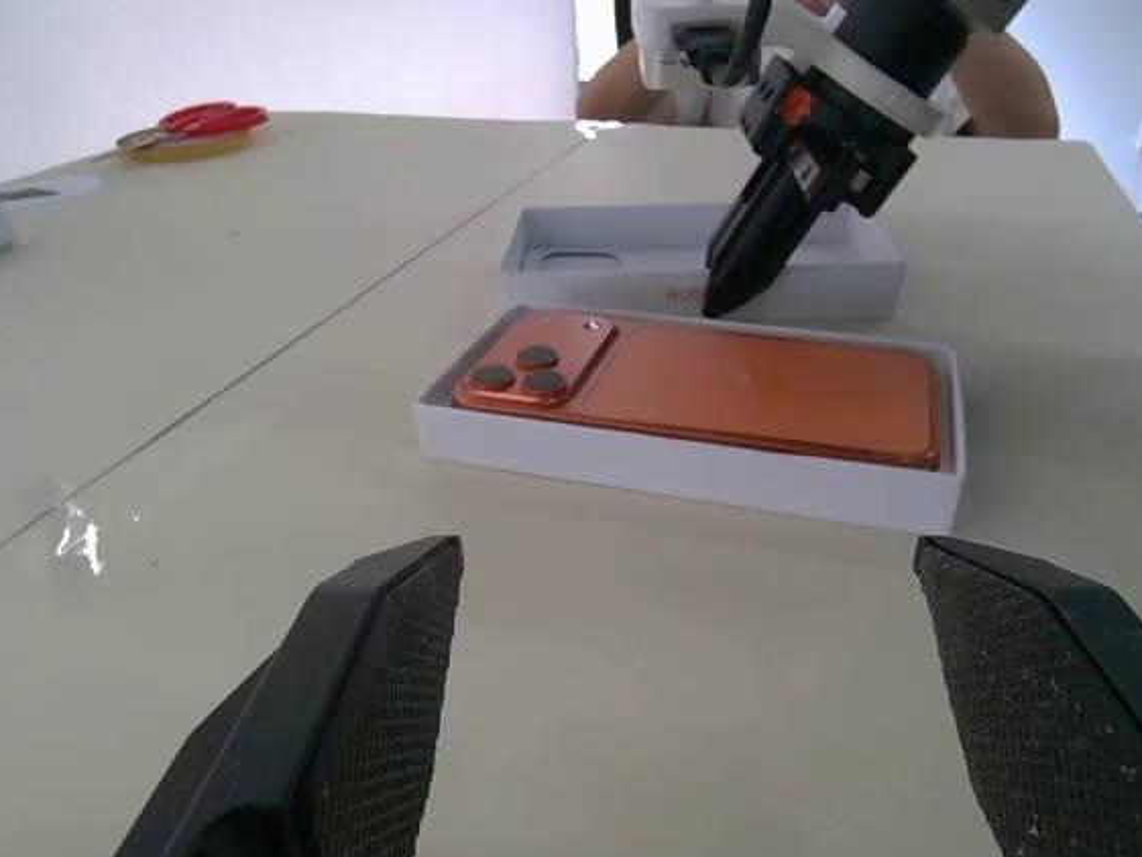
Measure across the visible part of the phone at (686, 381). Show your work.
Physical size ≈ 15.8 cm
Endpoints: (485, 355), (940, 414)
Apparent size = √((940 - 485)² + (414 - 355)²) = 459 px
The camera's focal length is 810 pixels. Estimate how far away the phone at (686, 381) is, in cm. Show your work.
Distance = focal length × physical size / apparent size = 810 × 15.8 / 459 = 27.9 cm
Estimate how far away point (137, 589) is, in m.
0.229
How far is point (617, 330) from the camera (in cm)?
31.4
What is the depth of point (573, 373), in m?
0.281
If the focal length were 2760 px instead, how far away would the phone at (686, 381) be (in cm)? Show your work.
Distance = focal length × physical size / apparent size = 2760 × 15.8 / 459 = 95.0 cm
